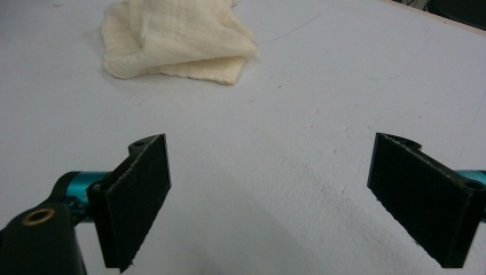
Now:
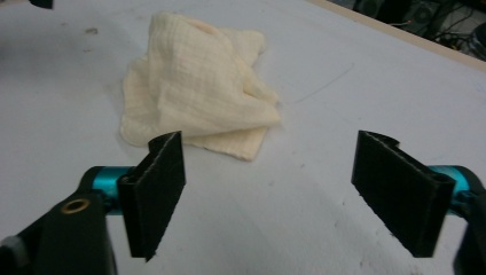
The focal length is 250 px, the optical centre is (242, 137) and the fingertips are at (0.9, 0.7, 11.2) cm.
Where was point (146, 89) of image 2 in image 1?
[126, 33]
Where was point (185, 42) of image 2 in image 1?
out of view
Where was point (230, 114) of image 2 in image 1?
[211, 38]
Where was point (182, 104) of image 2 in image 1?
[165, 31]
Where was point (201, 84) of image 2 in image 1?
[181, 11]
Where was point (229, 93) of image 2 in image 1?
[209, 19]
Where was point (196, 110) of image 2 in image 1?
[179, 35]
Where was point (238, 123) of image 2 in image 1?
[219, 48]
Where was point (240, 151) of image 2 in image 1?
[222, 76]
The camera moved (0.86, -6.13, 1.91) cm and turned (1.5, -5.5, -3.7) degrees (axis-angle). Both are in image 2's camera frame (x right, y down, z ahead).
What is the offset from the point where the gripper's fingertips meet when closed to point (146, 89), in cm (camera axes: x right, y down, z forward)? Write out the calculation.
Same point in image 1: (126, 33)
Lens distortion: small
Without the rotation = (126, 33) rotated by (-1.5, 5.5, 3.7) degrees = (161, 38)
Disparity in y = 38 - 89 = -51 px
Pixels from centre = 38 - 137 = -99 px
Depth = (focal length * move down - pixels from centre * move ahead) / disparity = (250 * (-6.13) - (-99) * 1.91) / (-51) = (-1532.5 - (-189.09)) / (-51) = -1343.41 / (-51) = 26.3 cm
Right of the camera = (x - centre x) * depth / focal length = (146 - 242) * 26.3 / 250 = -10.1 cm
Down from the camera = (y - centre y) * depth / focal length = (89 - 137) * 26.3 / 250 = -5.0 cm
From the fingertips = (right, down, depth) - fingertips = (-10.1, -5.0, 26.3) - (0.9, 0.7, 11.2) = (-11.0, -5.7, 15.1) cm
Between the fingers? no
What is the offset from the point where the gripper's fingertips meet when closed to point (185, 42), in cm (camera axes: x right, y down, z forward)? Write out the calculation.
Same point in image 1: out of view, so can't triangulate
Estimated depth ≈ 19.7 cm
Right of the camera = (x - centre x) * depth / focal length = (185 - 242) * 19.7 / 250 = -4.5 cm
Down from the camera = (y - centre y) * depth / focal length = (42 - 137) * 19.7 / 250 = -7.5 cm
From the fingertips = (right, down, depth) - fingertips = (-4.5, -7.5, 19.7) - (0.9, 0.7, 11.2) = (-5.4, -8.2, 8.5) cm
Between the fingers? no
